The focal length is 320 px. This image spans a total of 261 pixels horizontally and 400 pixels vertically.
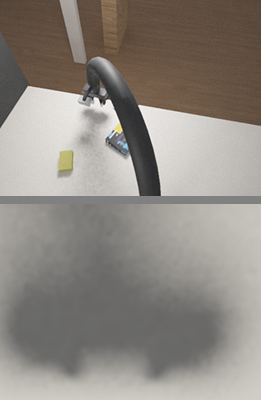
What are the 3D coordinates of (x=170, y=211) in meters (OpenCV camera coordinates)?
(0.019, -0.043, 0.154)

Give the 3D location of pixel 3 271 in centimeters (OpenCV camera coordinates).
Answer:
(-6.4, -1.5, 15.6)

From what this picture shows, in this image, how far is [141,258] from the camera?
15.8 centimetres

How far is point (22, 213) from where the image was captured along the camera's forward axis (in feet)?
0.496

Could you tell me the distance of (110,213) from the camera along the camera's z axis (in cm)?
15.3

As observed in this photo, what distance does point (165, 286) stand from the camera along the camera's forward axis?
0.530ft

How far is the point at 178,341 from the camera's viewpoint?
0.551ft

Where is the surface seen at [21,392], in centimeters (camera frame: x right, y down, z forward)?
(-6.0, 5.0, 17.0)

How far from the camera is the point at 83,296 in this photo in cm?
16.1

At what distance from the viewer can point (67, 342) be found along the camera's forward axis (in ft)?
0.543

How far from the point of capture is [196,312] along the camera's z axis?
0.165m

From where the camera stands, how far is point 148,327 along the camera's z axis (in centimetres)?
16.6
